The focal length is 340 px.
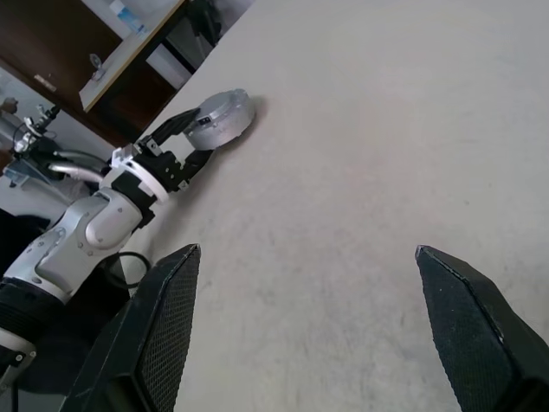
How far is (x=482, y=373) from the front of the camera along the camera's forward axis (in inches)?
2.72

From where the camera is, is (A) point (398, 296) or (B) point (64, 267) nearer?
(A) point (398, 296)

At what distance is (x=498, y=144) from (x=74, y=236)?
0.318m

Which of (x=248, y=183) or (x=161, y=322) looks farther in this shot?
(x=248, y=183)

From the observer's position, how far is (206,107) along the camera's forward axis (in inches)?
14.79

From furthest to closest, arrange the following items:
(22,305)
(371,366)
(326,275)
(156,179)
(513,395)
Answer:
(156,179) → (22,305) → (326,275) → (371,366) → (513,395)

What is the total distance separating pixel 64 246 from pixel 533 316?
0.318m

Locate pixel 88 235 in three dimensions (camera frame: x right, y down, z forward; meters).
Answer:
(-0.164, 0.026, 0.298)

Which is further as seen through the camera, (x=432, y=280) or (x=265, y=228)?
(x=265, y=228)

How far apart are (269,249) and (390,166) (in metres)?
0.102

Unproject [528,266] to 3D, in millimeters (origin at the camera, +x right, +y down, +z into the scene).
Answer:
(110, 26, 147)

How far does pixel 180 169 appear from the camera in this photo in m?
0.362

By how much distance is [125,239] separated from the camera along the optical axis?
33.3 centimetres

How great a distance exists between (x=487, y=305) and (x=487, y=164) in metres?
0.140

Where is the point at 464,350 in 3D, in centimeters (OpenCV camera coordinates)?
(4.2, 3.2, 7.6)

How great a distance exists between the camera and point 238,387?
0.202 metres

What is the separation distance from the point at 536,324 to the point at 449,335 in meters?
0.082

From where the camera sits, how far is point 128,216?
12.75 inches

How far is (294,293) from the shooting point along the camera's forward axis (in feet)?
0.708

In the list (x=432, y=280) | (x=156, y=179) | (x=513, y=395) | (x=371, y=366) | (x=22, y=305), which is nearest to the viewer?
(x=513, y=395)

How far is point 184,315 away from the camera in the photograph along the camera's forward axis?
84mm

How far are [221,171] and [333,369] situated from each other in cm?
24.2

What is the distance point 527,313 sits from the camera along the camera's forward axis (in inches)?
5.45
